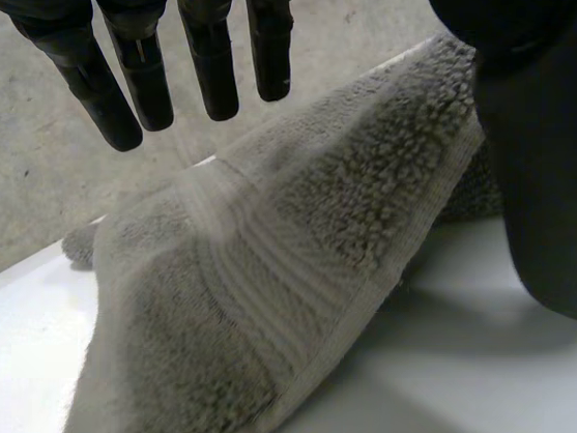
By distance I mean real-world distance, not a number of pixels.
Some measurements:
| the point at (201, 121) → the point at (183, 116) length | 30 mm. |
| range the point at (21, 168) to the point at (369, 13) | 679 mm. |
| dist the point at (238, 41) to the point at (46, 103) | 313 mm. |
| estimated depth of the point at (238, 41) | 683 mm. |
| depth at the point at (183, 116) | 646 mm. |
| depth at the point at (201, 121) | 662 mm. |
